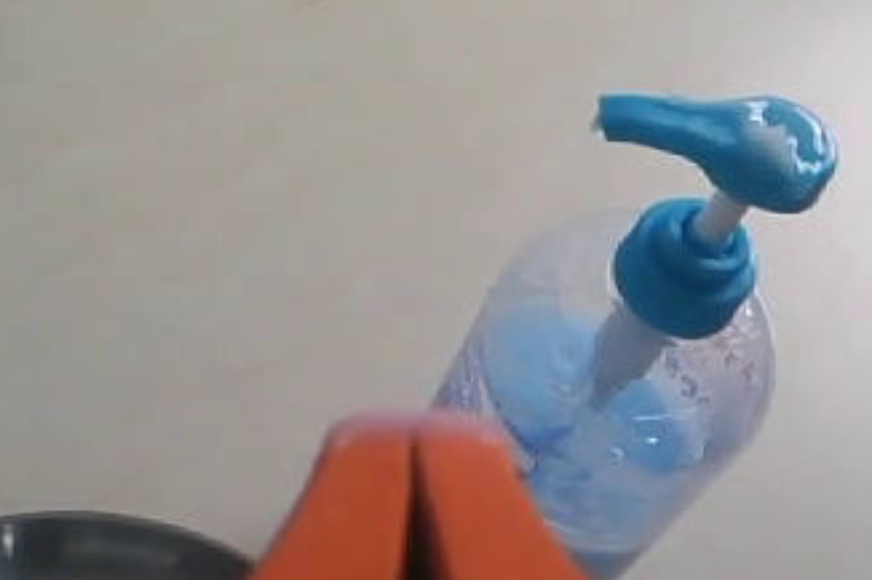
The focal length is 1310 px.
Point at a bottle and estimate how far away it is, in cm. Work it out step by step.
Position in the image: (619, 340)
Edges: (528, 247), (772, 386)
Apparent size = sqrt((772 - 528)^2 + (386 - 247)^2) = 281 px
Physical size ≈ 7.8 cm
Distance from the camera = focal length * physical size / apparent size = 1310 * 7.8 / 281 = 36.4 cm
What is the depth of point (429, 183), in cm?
60.8
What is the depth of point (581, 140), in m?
0.645
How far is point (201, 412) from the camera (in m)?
0.514
